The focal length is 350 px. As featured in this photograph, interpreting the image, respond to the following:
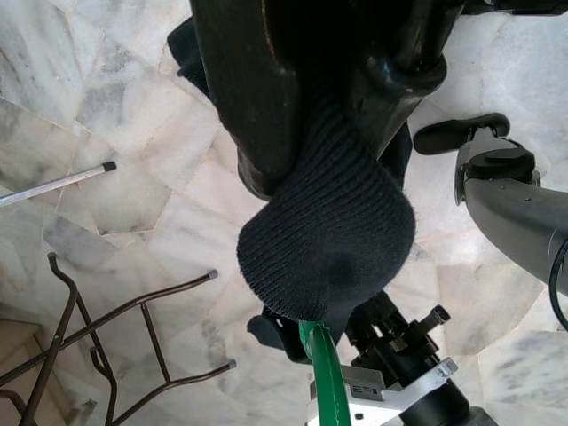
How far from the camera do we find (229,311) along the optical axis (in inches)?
45.82

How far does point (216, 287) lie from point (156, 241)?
0.781 ft

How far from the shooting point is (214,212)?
1003mm

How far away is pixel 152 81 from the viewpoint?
871mm

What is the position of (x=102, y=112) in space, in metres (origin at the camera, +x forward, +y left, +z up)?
(0.937, 0.487, 0.289)

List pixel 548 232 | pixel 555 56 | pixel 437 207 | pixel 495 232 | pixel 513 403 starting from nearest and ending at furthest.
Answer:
pixel 548 232 → pixel 495 232 → pixel 555 56 → pixel 437 207 → pixel 513 403

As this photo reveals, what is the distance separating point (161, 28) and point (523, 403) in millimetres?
1483

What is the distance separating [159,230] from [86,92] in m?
0.422

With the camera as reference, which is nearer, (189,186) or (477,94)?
(477,94)

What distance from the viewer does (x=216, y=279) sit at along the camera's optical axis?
111.3 cm

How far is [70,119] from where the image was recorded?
965mm

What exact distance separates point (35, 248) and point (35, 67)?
62.1 cm

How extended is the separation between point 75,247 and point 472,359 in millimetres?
1319

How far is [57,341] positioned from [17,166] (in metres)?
0.572

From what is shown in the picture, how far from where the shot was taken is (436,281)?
96.0 cm

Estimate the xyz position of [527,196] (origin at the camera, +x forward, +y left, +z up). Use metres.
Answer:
(0.335, -0.234, 0.022)

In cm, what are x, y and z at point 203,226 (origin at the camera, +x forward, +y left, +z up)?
(103.2, 23.6, -2.0)

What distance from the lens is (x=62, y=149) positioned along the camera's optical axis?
1014 mm

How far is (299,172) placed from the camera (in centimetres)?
6.4

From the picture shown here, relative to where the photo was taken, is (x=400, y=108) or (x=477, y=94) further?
(x=477, y=94)

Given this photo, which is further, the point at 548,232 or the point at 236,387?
the point at 236,387

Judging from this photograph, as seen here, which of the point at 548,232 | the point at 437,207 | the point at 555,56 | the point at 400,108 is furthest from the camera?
the point at 437,207

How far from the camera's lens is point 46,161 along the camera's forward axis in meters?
1.043
